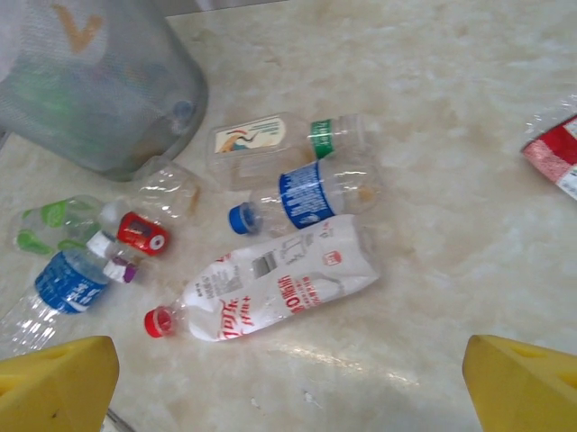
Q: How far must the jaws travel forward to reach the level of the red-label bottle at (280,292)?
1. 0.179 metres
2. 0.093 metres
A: 1.
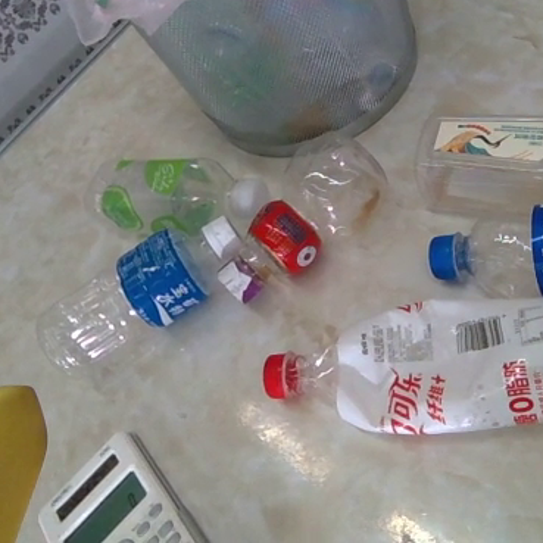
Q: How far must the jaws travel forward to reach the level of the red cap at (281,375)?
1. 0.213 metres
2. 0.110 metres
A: 1.
